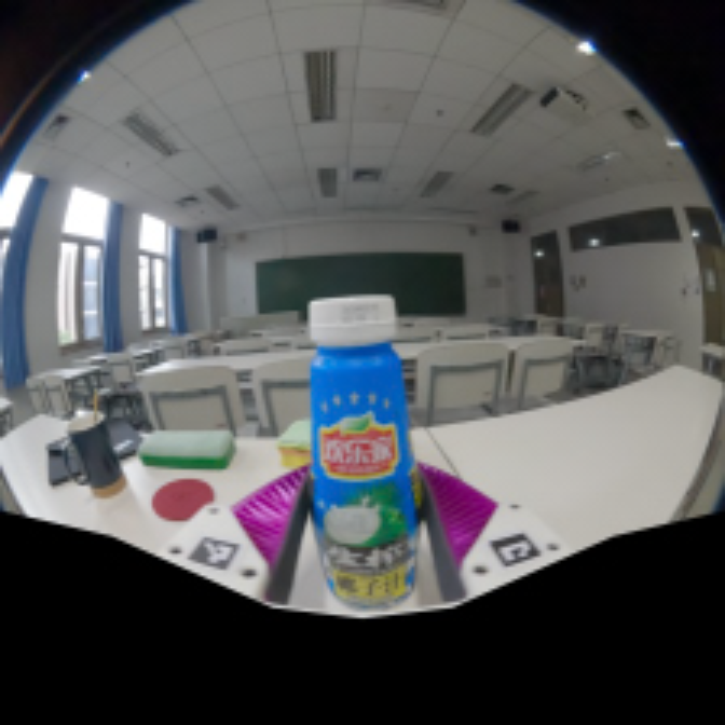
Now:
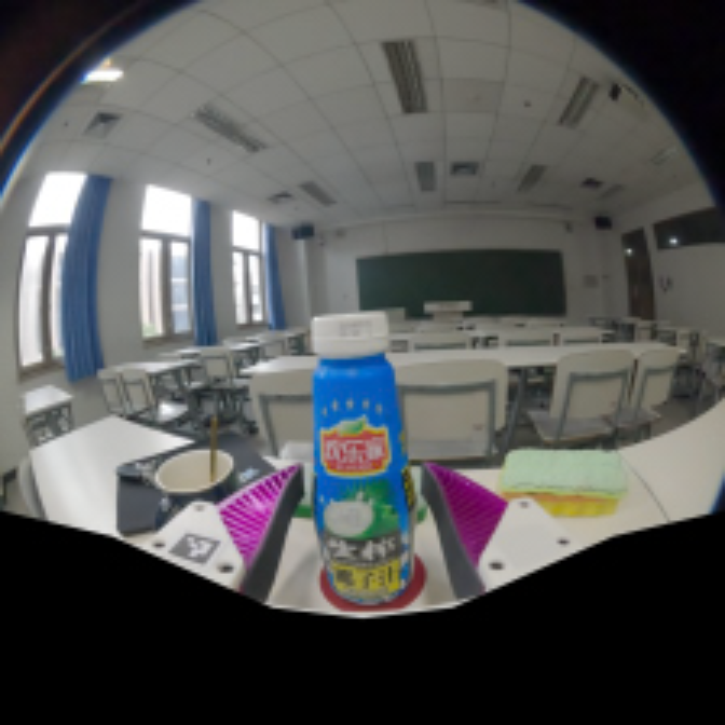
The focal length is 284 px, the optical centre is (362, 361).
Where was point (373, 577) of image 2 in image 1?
moved
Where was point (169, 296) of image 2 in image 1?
[82, 301]
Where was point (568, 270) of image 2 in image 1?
[467, 272]
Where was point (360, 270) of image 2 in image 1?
[259, 273]
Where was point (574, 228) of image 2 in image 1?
[479, 231]
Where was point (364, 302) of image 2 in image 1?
[262, 305]
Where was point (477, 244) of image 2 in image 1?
[375, 248]
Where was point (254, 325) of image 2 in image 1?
[157, 330]
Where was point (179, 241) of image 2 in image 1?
[93, 244]
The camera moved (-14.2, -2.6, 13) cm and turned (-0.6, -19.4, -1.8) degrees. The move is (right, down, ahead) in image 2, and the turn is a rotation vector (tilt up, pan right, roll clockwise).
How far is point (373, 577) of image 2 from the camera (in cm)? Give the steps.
In image 1: it moved, so can't triangulate
Estimated depth ≈ 14.2 cm
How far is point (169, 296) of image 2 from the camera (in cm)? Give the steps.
In image 1: (82, 301)
Lens distortion: too large to triangulate
Estimated depth ≈ 354.7 cm
